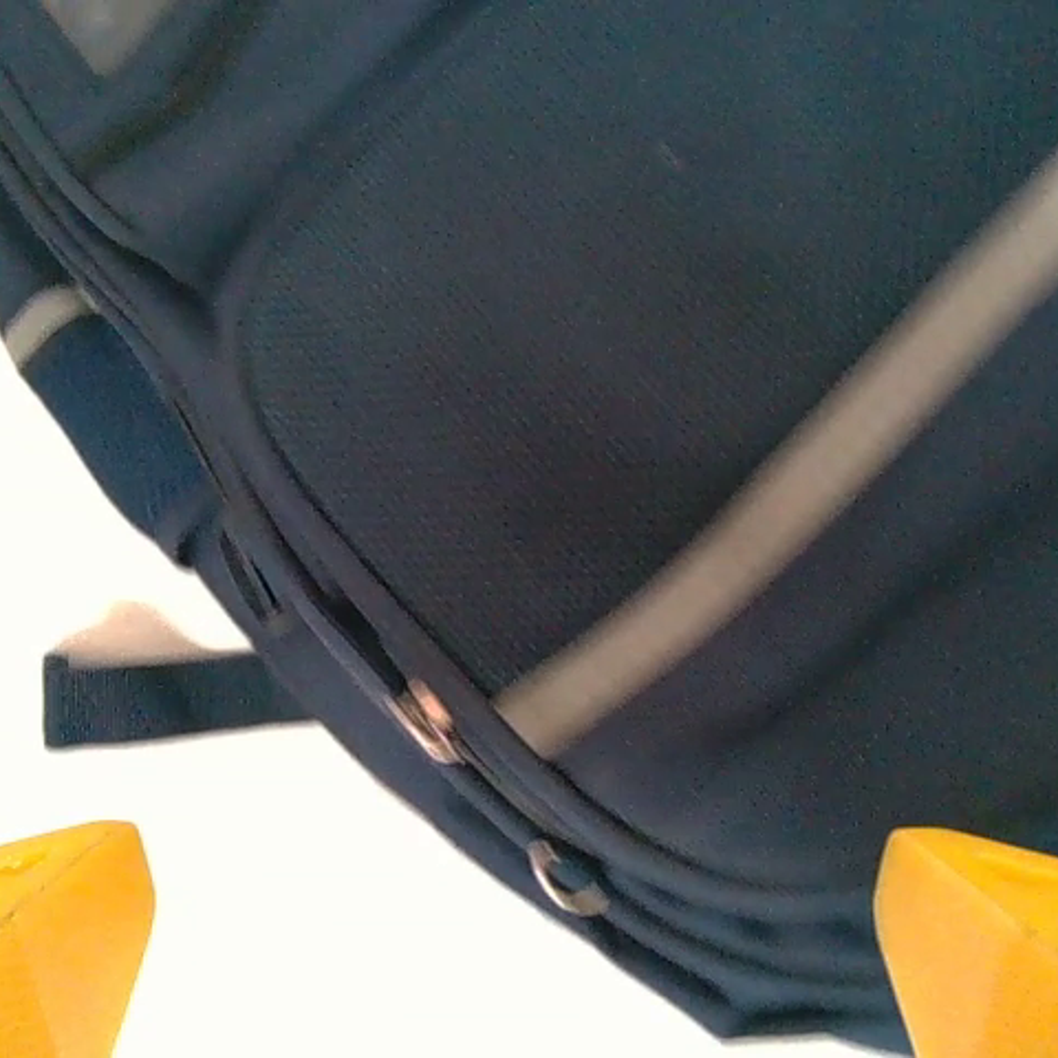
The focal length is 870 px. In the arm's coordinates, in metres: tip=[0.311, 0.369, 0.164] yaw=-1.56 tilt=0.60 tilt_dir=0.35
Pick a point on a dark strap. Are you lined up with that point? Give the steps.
Dark strap: at (159, 695)
Where the gripper would land if lowered vertically: (581, 789)
Error right in the image ≈ -0.144 m
Error up in the image ≈ 0.007 m
Image right, in the arm's axes = (cos(yaw), sin(yaw)) = (cos(-1.56), sin(-1.56)) = (0.011, -1.000)
Image up, in the arm's axes = (-sin(yaw), cos(yaw)) = (1.000, 0.011)
Move = error right × image right + error up × image up = -0.144 × (0.011, -1.000) + 0.007 × (1.000, 0.011) = (0.005, 0.144) m
New position = tip + move = (0.311, 0.369) + (0.005, 0.144) = (0.316, 0.513) m
Distance to move = √(0.005² + 0.144²) = 0.144 m
Lined up (within 0.02 m)? 0.144 ≥ 0.02, so no
